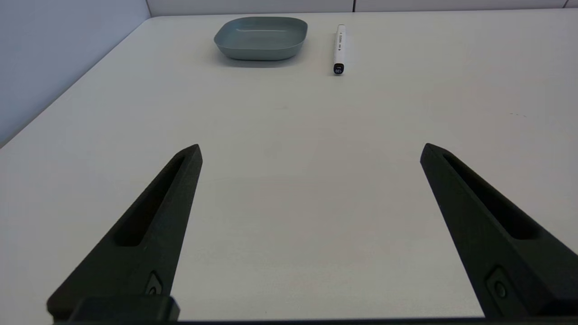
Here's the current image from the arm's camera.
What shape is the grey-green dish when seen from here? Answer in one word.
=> Oval
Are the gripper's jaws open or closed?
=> The gripper's jaws are open.
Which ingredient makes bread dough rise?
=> Yeast
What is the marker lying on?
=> The marker is lying on the white table.
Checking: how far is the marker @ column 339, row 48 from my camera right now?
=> 40.6 cm.
